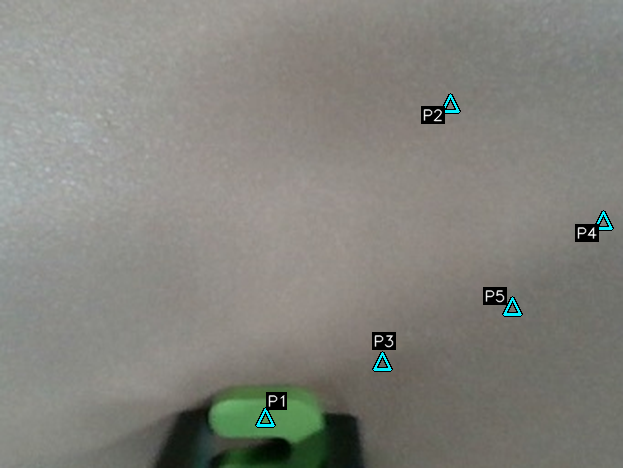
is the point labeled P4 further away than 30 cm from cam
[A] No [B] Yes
[A]
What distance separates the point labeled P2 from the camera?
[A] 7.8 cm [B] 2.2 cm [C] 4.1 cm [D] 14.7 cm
[D]
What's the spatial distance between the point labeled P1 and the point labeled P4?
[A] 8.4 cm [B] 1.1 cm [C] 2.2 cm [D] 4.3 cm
[A]
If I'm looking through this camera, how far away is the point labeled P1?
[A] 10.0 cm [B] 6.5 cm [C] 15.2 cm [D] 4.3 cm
[C]
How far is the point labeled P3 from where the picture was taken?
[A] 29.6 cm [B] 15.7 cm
[B]
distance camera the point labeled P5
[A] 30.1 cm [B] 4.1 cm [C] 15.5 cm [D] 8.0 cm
[C]
